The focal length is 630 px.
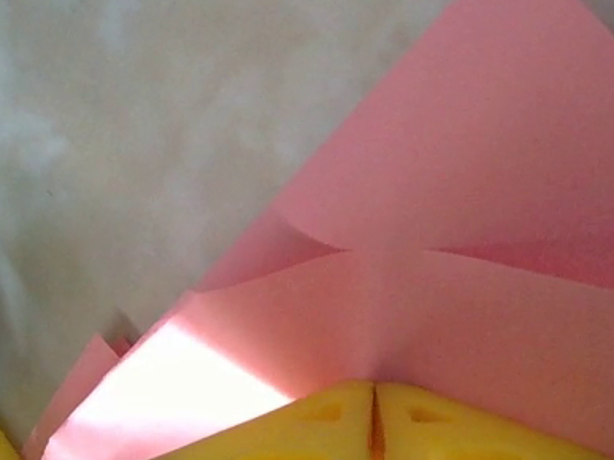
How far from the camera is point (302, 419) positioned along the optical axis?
7.9cm

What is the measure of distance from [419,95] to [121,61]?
58 millimetres

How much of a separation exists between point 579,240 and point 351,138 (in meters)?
0.033

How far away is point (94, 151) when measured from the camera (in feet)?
0.391

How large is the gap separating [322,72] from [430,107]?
0.74 inches

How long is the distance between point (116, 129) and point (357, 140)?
0.166 ft

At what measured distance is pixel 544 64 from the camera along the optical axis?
6.8 cm

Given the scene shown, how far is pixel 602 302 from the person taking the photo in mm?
70

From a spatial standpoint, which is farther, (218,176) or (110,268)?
(110,268)

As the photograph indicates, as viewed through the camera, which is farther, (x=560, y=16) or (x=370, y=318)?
(x=370, y=318)

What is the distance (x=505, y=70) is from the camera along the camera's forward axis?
0.233ft

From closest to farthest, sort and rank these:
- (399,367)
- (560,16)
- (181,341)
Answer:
(560,16)
(399,367)
(181,341)

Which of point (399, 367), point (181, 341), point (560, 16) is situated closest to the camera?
point (560, 16)

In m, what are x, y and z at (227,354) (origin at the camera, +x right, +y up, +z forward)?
(-0.012, -0.020, 0.105)

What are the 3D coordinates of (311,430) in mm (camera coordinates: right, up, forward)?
(1, -24, 76)

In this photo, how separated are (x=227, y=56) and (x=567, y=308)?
62mm

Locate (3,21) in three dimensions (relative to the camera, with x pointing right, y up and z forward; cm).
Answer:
(-5.9, 4.1, 12.6)

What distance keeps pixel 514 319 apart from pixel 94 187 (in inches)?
3.21

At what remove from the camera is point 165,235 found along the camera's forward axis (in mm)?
113

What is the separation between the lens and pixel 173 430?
12.0 cm

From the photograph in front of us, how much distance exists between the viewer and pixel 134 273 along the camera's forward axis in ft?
0.395

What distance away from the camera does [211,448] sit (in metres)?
0.074
